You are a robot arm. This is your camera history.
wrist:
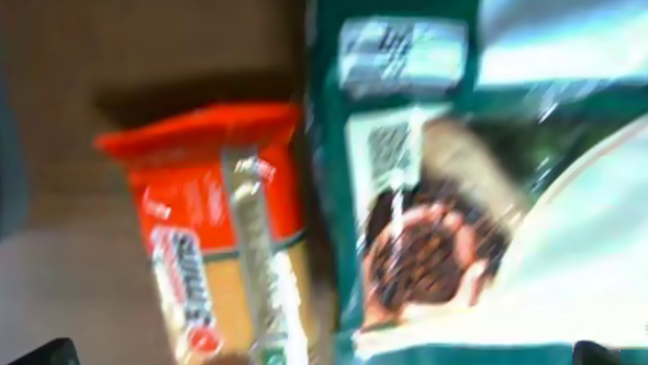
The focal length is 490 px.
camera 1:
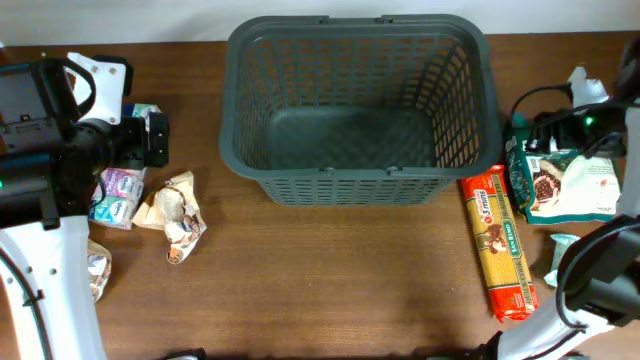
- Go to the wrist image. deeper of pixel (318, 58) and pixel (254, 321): Pixel (254, 321)
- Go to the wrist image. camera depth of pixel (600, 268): 19.8 centimetres
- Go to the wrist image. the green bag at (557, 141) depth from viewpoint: 18.5 centimetres
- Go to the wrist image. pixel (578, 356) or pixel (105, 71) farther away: Pixel (105, 71)
